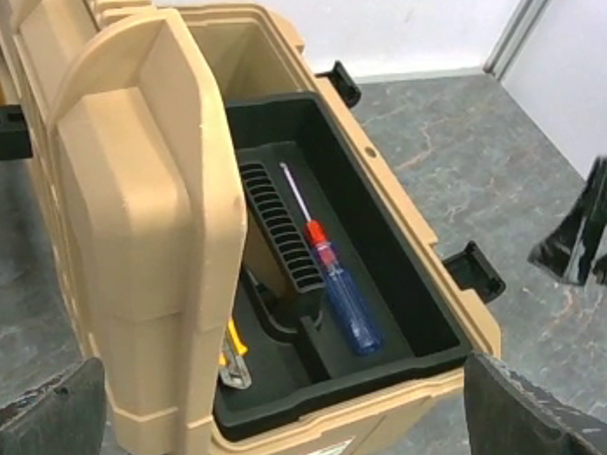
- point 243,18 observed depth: 69.8 cm
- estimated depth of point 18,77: 29.3 cm
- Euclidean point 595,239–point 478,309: 10.2 cm
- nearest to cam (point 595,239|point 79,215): point 79,215
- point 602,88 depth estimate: 99.2 cm
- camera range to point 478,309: 51.3 cm
